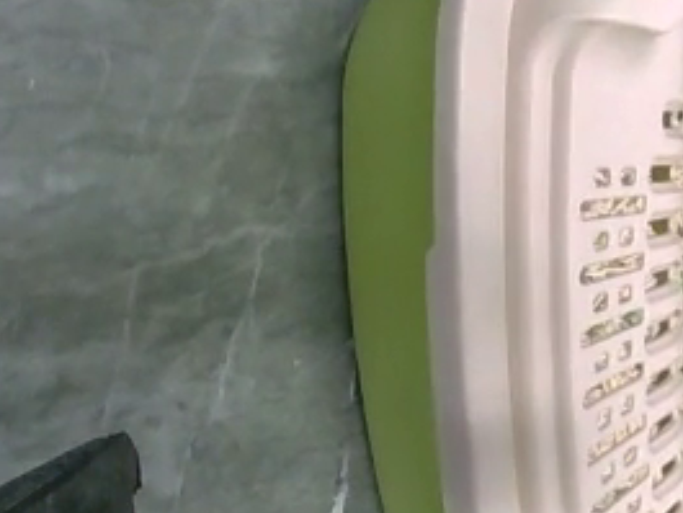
### Please give distance of pixel column 511, row 478 from pixel column 16, row 179. Report lengths in cm. Leave out the unit.
12.6

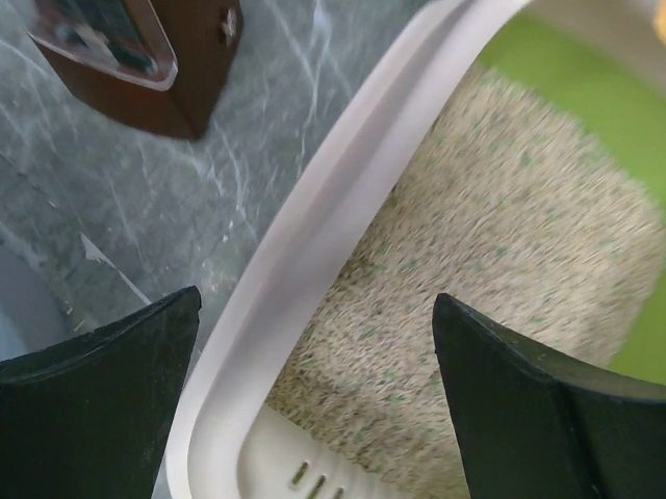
### Please give distance of pixel column 368, row 295 from pixel column 226, row 398. Report lengths in cm. Leave out the unit.
12.8

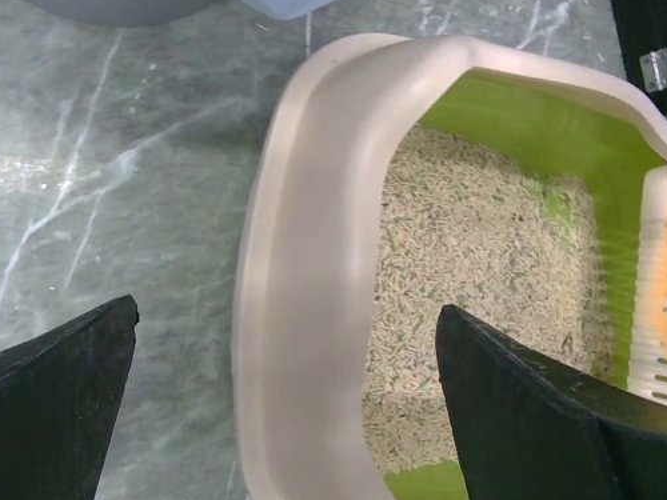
### Please give distance of pixel column 358, row 427 from pixel column 336, row 151. Report lengths in cm. Leave out the unit.
11.5

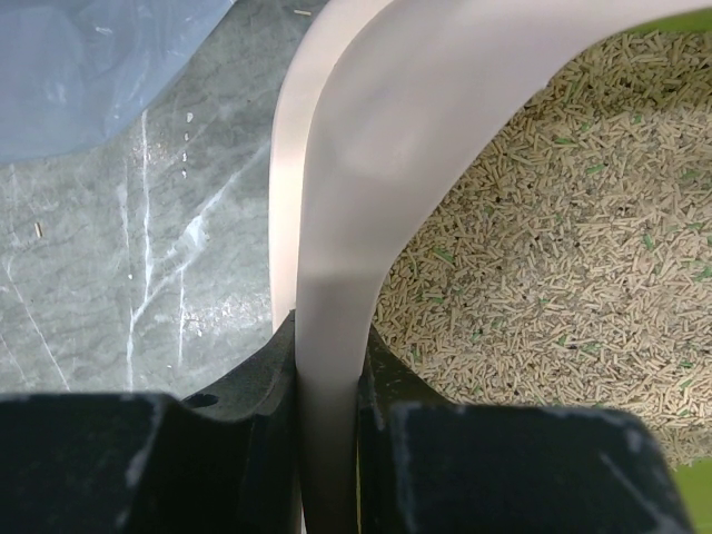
### Please give distance of pixel column 389, row 368 from pixel column 195, row 367. Report lengths in cm. Leave out the unit.
19.7

